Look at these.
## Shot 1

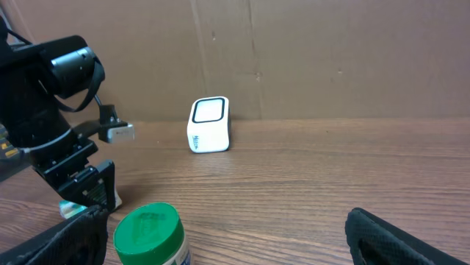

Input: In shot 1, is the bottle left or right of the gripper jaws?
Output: left
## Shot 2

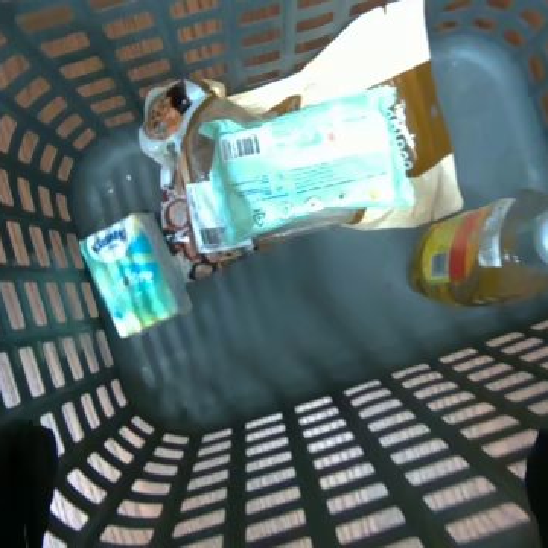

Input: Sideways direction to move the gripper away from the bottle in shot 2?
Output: left
